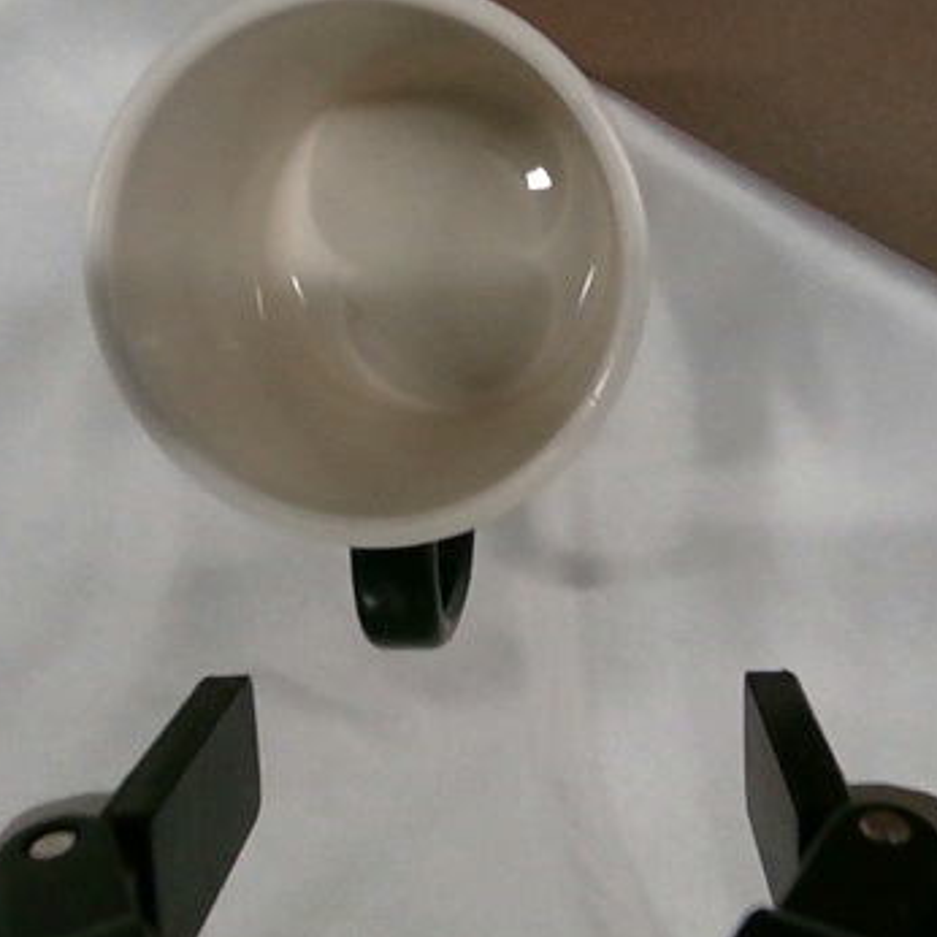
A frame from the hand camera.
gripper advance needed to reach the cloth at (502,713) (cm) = 9.5
